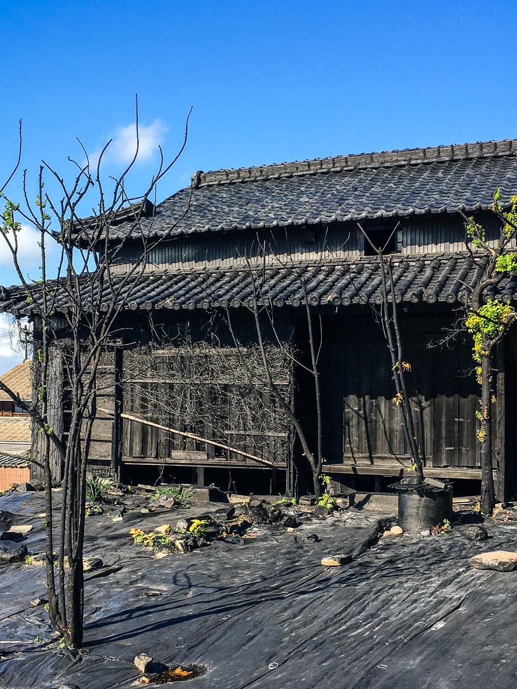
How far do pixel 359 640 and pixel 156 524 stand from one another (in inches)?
197

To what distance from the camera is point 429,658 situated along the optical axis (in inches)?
194

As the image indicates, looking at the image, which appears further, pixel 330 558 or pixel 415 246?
pixel 415 246

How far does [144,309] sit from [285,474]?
3.55 m

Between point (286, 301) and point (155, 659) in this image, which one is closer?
point (155, 659)

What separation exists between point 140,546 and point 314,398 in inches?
160

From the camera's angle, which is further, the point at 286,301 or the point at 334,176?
the point at 334,176

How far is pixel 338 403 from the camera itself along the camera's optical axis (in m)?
11.6

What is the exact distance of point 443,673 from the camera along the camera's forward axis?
4.67m

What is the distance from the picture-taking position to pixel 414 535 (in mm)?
8537

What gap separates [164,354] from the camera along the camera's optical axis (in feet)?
40.1

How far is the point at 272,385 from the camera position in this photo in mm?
11145

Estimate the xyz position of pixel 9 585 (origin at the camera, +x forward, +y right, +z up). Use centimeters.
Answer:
(781, -274, -265)

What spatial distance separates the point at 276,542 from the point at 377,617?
3.01m

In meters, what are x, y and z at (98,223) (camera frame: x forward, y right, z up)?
(6.03, -1.32, 1.00)

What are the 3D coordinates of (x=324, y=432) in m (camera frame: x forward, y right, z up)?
(11.64, 1.07, -1.44)

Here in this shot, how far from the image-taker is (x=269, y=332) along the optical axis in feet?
38.0

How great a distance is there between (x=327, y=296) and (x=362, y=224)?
235 cm

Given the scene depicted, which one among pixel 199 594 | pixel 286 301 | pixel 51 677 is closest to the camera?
pixel 51 677

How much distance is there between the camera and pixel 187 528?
913 centimetres

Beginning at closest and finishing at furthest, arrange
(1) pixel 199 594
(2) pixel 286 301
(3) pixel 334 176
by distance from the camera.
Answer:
(1) pixel 199 594 → (2) pixel 286 301 → (3) pixel 334 176

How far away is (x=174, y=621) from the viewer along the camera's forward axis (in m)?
6.20

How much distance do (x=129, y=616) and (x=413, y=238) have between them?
806cm
